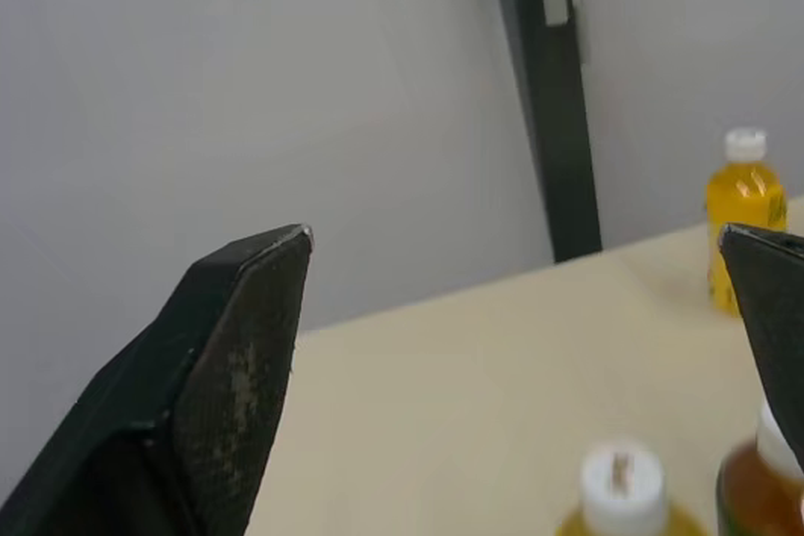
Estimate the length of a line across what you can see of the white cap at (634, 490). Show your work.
True size ≈ 2.8 cm
Endpoints: (580, 498), (666, 486)
Size in pixels = sqrt((666 - 580)^2 + (498 - 486)^2) = 87 px
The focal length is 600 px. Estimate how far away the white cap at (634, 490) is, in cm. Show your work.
Depth = focal length * true size / size in pixels = 600 * 2.8 / 87 = 19.3 cm
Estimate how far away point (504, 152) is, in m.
0.785
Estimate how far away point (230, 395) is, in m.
0.067
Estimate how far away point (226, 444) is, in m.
0.065
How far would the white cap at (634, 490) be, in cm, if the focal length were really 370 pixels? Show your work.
Depth = focal length * true size / size in pixels = 370 * 2.8 / 87 = 11.9 cm
